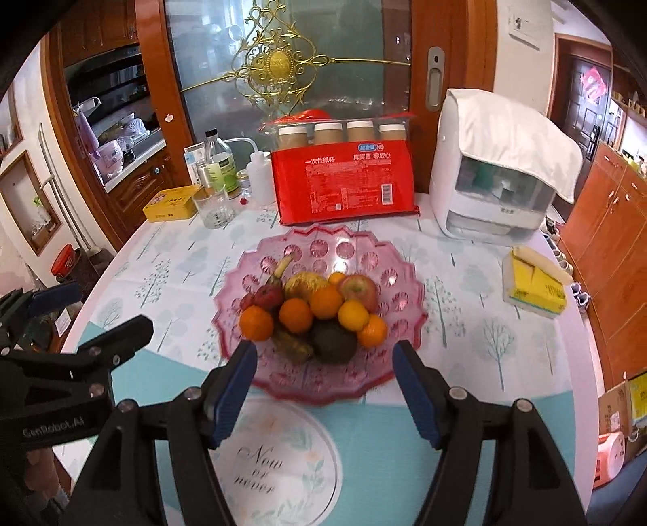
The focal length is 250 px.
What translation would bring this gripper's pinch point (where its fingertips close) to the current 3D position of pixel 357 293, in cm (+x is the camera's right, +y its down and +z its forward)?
(4.0, -1.7, 17.9)

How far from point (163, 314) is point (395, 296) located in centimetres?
39.9

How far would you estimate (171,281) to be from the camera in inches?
17.08

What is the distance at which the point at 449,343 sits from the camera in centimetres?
32.1

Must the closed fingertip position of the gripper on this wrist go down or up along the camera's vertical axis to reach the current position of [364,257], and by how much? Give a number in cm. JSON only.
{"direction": "up", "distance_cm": 7.0}

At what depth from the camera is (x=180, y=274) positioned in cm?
44.2

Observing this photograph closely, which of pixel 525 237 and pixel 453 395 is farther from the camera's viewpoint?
pixel 525 237

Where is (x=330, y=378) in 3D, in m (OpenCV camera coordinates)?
(0.007, 0.118, 0.274)

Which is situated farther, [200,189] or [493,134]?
[200,189]

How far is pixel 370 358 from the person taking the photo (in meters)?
0.289

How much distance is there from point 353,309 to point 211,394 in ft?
0.703

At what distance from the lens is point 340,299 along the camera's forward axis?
0.289 m

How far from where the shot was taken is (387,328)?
1.027ft

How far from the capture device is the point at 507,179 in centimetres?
33.2

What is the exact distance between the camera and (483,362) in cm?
29.5

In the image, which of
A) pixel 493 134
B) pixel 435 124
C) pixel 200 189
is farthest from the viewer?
pixel 200 189

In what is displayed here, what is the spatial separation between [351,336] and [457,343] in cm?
17.2

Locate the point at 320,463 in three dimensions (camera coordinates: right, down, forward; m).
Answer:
(-0.005, 0.220, 0.235)

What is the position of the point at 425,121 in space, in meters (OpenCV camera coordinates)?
(0.232, -0.358, 0.449)

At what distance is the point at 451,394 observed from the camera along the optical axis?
0.240 ft

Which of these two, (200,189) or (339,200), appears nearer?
(339,200)

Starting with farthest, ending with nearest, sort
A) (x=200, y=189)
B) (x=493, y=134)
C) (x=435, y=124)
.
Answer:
(x=200, y=189) → (x=435, y=124) → (x=493, y=134)

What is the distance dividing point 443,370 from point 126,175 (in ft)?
5.523

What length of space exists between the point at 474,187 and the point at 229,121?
622 millimetres

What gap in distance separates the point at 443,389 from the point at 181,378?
0.365m

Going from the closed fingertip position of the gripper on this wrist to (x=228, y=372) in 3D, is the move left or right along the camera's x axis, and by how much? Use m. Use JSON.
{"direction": "left", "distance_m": 0.039}

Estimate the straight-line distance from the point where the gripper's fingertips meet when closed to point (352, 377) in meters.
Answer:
0.160
